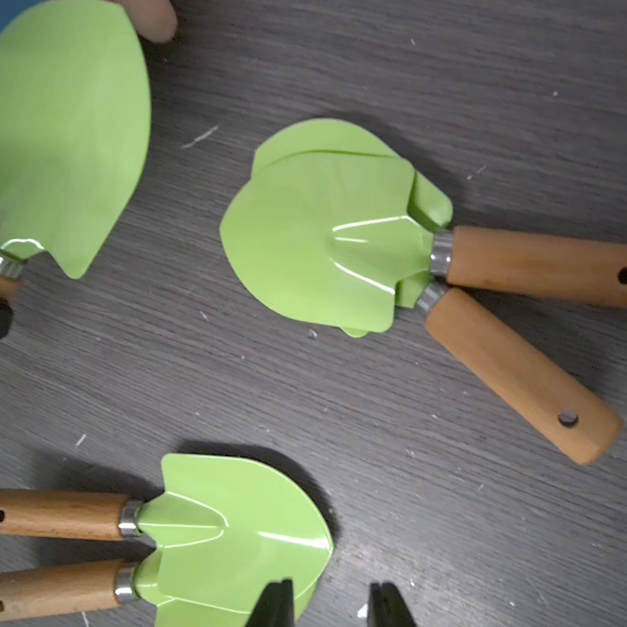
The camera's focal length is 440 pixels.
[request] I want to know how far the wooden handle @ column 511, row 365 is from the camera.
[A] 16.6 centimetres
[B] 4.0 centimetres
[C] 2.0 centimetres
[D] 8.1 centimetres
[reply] A
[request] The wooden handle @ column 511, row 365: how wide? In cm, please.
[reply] 2.2 centimetres
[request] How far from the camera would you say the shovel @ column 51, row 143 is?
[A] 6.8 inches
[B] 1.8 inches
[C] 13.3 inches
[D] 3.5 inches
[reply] A
